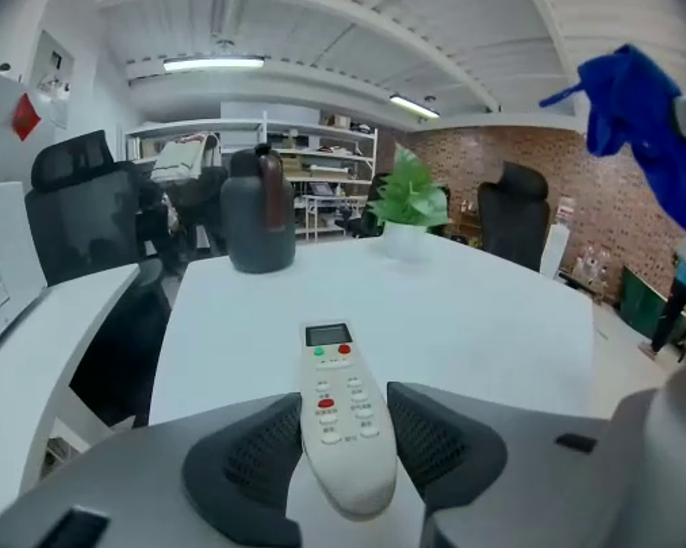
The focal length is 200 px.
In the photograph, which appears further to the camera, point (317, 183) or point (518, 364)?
point (317, 183)

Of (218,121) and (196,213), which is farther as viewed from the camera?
(218,121)

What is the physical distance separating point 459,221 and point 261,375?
15.289ft

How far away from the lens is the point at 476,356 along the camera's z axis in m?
0.19

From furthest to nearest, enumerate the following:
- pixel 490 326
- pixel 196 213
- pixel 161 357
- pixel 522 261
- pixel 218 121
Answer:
1. pixel 218 121
2. pixel 196 213
3. pixel 522 261
4. pixel 490 326
5. pixel 161 357

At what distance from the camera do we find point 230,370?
0.16m

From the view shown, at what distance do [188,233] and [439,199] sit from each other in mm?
1573

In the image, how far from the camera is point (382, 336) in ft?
0.72

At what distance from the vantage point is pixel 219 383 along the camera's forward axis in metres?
0.15

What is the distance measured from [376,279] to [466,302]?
154mm

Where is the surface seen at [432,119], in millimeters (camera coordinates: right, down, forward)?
(2015, -3533, 3851)

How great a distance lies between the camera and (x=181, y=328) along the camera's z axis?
20.7 centimetres

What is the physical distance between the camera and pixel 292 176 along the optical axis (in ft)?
9.53

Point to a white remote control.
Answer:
(344,409)

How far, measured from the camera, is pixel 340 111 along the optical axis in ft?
11.60

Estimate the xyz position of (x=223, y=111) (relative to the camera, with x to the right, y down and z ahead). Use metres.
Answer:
(-2.265, -3.153, 3.035)

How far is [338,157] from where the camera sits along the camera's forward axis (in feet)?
10.83

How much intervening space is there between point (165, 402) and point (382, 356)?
0.661ft
